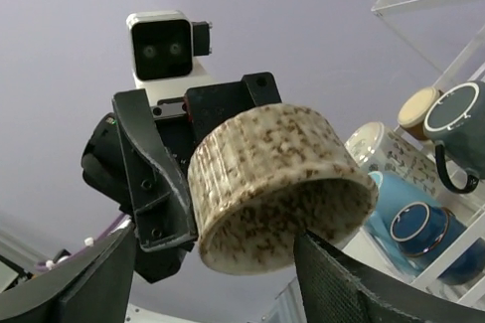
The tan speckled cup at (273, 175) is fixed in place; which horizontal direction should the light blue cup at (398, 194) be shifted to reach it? Left.
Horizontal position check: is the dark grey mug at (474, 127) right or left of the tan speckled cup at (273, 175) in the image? Right.
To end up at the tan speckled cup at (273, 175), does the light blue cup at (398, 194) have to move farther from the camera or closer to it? Closer.
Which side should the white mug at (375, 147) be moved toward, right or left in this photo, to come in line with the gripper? Left.
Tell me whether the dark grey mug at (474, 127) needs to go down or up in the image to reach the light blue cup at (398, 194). Down.
